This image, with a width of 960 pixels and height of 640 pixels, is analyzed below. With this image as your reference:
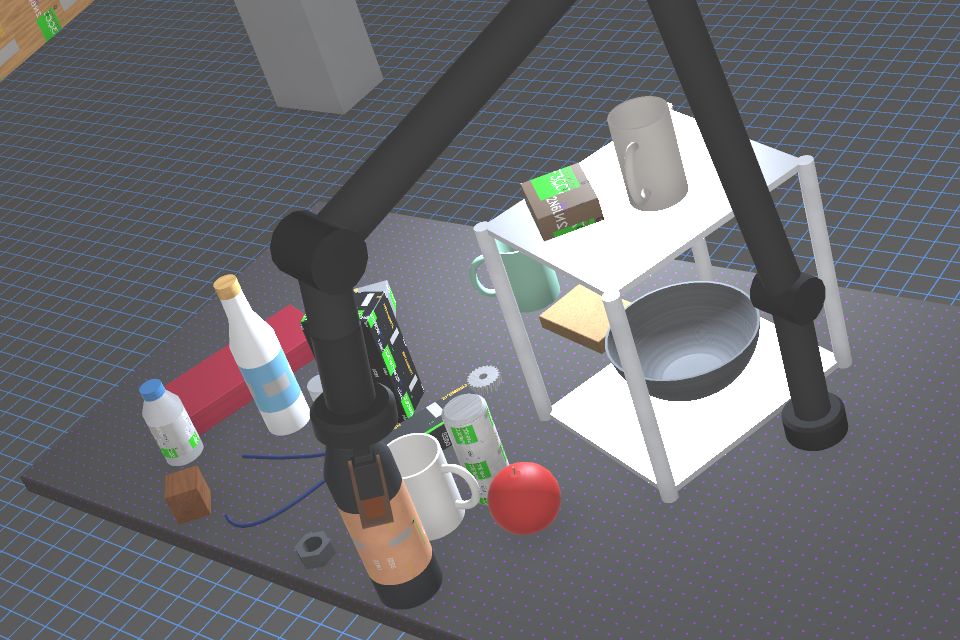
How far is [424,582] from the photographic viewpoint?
5.737 feet

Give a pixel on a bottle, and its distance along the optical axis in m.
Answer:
[262, 362], 2.007 m

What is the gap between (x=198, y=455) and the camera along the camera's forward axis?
209.2 cm

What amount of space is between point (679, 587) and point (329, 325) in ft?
1.941

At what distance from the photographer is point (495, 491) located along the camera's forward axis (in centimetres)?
176.9

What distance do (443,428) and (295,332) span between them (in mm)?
347

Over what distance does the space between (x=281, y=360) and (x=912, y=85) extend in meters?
2.286

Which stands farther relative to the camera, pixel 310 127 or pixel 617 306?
pixel 310 127

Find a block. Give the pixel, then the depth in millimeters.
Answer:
(187, 495), 1967 millimeters

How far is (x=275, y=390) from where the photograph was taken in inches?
80.07

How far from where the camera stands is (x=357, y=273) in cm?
124.5

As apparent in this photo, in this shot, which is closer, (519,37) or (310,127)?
(519,37)

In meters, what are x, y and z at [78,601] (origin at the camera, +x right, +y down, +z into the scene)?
(-0.801, 0.562, 3.178)

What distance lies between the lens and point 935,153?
140.31 inches

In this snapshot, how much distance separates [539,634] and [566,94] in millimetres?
2757

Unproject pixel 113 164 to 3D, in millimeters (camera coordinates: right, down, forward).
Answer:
(-1084, -460, 4709)

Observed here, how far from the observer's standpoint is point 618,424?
1.892m

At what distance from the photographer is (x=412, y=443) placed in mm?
1847

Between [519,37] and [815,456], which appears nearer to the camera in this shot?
[519,37]
